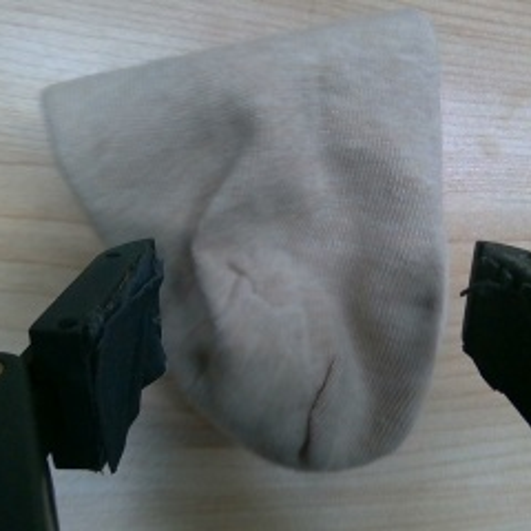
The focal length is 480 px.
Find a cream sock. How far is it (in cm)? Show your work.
Location: (284, 255)
Edge pixels: (233, 45), (323, 469)
Size in the image = √((323 - 233)² + (469 - 45)²) = 433 px
Actual size ≈ 10.6 cm
Depth = focal length · actual size / size in the image = 480 · 10.6 / 433 = 11.8 cm
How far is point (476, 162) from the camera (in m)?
0.14
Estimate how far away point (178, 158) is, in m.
0.10
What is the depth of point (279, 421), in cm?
11.1
